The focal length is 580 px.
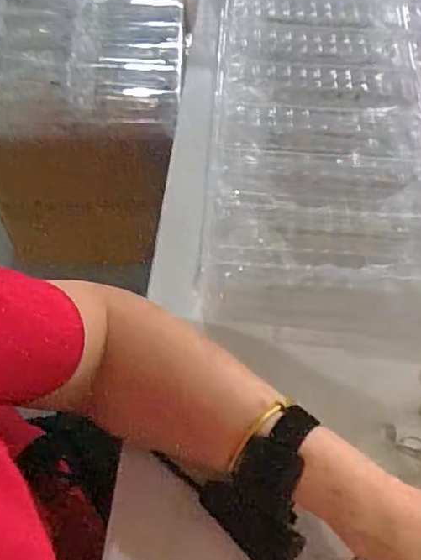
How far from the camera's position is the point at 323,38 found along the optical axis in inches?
22.24

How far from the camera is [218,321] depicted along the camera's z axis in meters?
0.503

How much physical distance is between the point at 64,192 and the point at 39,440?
2.238 feet

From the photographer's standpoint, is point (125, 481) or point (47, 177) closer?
point (125, 481)

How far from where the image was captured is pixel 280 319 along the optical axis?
49.6 centimetres

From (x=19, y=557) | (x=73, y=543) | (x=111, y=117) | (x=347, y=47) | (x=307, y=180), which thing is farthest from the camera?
(x=111, y=117)

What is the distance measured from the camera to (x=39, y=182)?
1.035 m

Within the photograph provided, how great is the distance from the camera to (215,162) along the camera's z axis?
48.4 centimetres

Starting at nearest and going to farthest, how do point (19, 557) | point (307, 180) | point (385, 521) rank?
1. point (19, 557)
2. point (385, 521)
3. point (307, 180)

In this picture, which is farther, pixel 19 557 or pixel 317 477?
pixel 317 477

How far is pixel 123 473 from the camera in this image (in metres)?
0.425

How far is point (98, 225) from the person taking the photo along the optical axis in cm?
110.0

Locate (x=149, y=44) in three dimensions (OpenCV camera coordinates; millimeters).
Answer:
(-95, -371, 893)

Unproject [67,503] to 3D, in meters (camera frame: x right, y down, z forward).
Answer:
(-0.106, 0.166, 0.441)

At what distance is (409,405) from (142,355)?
0.225 meters

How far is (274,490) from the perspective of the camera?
0.390m

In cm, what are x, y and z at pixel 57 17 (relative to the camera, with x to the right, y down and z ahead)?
(-24.7, -42.4, 90.8)

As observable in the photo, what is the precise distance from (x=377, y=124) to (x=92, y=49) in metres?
0.525

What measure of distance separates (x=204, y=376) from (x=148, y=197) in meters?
0.682

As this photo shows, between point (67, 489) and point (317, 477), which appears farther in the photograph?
point (67, 489)

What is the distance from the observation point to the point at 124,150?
3.111 ft

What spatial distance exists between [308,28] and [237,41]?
0.071 metres

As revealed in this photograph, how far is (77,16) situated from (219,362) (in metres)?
0.732
